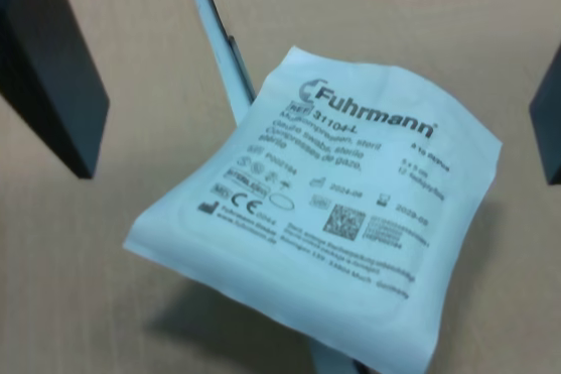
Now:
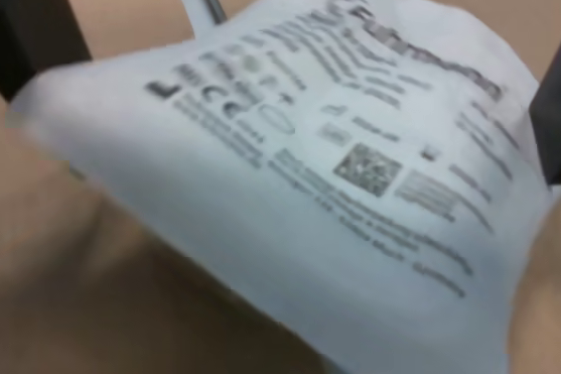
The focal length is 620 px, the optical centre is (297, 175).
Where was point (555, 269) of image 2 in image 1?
[476, 281]
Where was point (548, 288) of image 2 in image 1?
[468, 295]
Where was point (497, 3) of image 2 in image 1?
[466, 69]
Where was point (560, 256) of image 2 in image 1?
[481, 272]
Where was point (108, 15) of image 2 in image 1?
[167, 90]
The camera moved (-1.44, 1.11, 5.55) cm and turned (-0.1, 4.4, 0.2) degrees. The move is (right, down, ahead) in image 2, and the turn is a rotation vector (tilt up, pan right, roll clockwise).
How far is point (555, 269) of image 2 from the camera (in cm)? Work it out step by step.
In image 1: (476, 281)
Lens distortion: small
Without the rotation = (476, 281) rotated by (0.1, -4.4, -0.2) degrees = (426, 277)
Parallax in x = 426 - 555 = -129 px
Pixels from centre = 426 - 297 = 129 px
Depth = (focal length * move right - pixels from centre * move ahead) / parallax = (620 * (-1.44) - 129 * 5.55) / (-129) = (-892.8 - 715.95) / (-129) = -1608.75 / (-129) = 12.5 cm
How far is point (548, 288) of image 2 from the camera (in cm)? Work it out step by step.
In image 1: (468, 295)
Lens distortion: small
Without the rotation = (468, 295) rotated by (0.1, -4.4, -0.2) degrees = (418, 291)
Parallax in x = 418 - 548 = -130 px
Pixels from centre = 418 - 297 = 121 px
Depth = (focal length * move right - pixels from centre * move ahead) / parallax = (620 * (-1.44) - 121 * 5.55) / (-130) = (-892.8 - 671.55) / (-130) = -1564.35 / (-130) = 12.0 cm
